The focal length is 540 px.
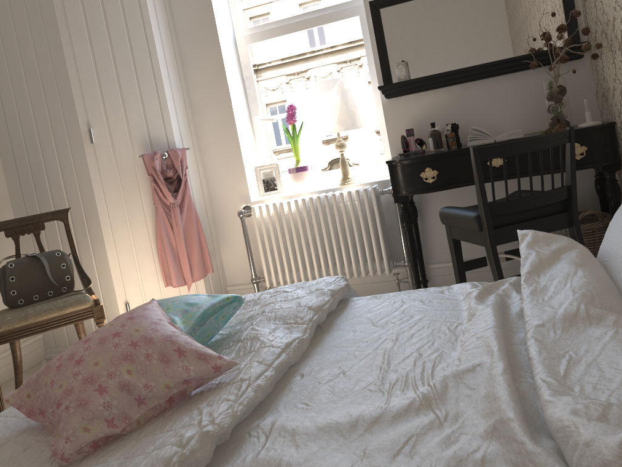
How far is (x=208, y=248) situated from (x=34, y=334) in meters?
1.13

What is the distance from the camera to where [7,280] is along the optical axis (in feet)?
8.37

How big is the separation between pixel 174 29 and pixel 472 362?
120 inches

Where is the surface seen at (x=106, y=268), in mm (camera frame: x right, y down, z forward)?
(-1179, 199, 3165)

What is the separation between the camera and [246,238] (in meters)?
3.47

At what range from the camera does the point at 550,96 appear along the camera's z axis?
8.66 ft

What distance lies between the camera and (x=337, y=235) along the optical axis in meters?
3.28

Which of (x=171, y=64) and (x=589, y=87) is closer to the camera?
(x=589, y=87)

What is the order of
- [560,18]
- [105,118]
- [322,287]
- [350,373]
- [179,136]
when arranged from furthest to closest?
[179,136] > [105,118] > [560,18] > [322,287] > [350,373]

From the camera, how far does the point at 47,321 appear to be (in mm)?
2537

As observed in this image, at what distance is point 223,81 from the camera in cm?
341

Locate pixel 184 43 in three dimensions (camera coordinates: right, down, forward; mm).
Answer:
(-828, -1235, 3432)

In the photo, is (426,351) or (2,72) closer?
(426,351)

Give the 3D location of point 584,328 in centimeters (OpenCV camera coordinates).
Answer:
(51, 18, 104)

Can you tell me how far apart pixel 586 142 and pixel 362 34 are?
1.51m

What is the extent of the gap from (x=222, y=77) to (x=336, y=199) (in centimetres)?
109

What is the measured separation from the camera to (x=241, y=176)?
3.51m

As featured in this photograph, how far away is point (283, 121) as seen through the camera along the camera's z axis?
3.61 m

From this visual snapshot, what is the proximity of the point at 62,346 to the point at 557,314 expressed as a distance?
307cm

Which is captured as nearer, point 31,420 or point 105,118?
point 31,420

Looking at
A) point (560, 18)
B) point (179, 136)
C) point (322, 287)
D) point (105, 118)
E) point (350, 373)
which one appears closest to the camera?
point (350, 373)

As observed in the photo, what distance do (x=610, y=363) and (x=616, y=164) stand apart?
2.01m

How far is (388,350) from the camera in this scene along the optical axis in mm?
1281
